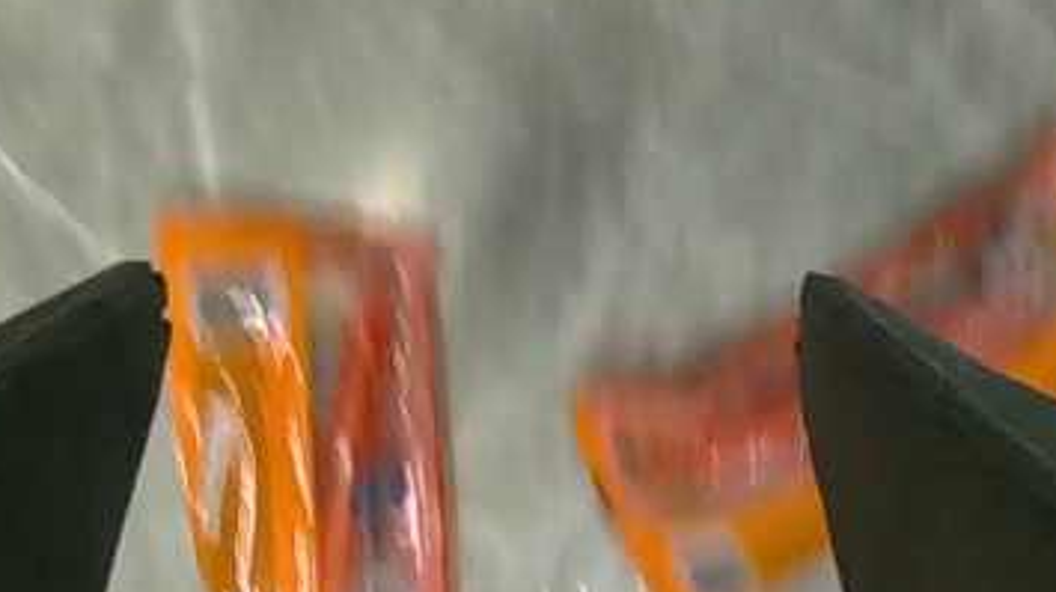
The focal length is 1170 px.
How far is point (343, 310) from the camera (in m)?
0.31
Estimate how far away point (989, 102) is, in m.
0.32
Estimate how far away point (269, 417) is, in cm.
29.8
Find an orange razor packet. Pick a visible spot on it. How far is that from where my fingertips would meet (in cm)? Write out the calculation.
Where the fingertips would meet: pixel (479, 298), depth ≈ 14.9 cm
Orange razor packet: pixel (307, 397), depth ≈ 30.0 cm
Ahead = object depth - fingertip depth = 30.0 - 14.9 = 15.1 cm
Right of the fingertips ≈ -5.0 cm
Down from the fingertips ≈ 4.4 cm
Total distance = √(ahead² + right² + down²) = √(15.1² + (-5.0)² + 4.4²) = 16.5 cm
